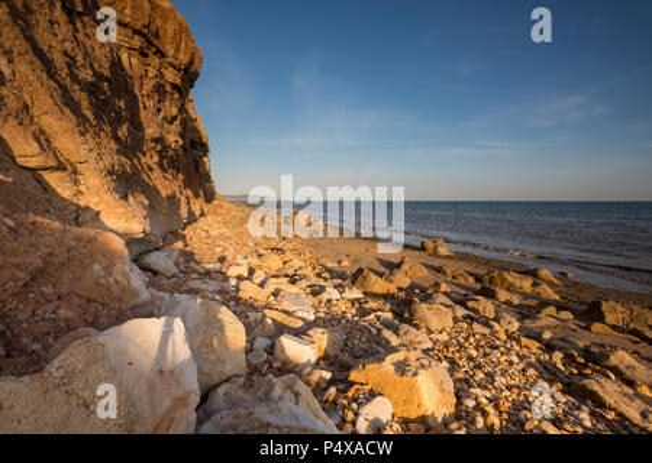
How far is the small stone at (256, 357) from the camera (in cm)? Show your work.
Edges: (246, 357), (267, 357)
Physical span ≈ 22.2 cm
Span in the image = 267 - 246 = 21 px
Focal length ≈ 270 px
Distance from the camera = focal length × physical span / span in the image = 270 × 22.2 / 21 = 285.4 cm
